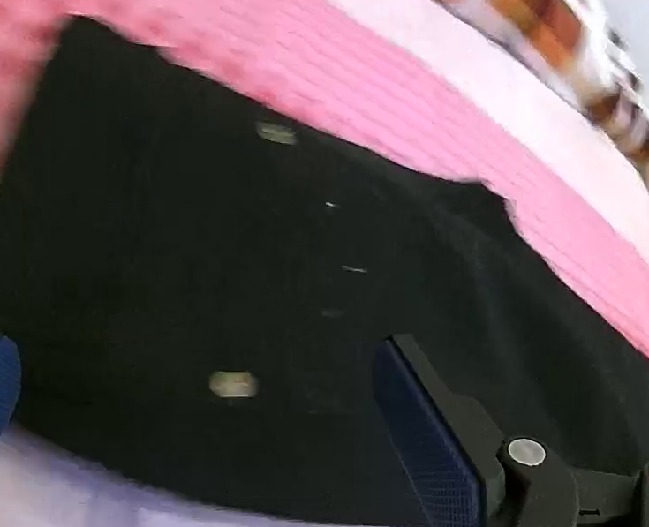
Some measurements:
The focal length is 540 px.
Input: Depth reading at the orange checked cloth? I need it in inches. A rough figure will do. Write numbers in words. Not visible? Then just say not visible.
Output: twenty-three inches
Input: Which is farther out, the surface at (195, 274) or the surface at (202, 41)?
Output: the surface at (202, 41)
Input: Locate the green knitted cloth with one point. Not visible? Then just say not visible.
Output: not visible
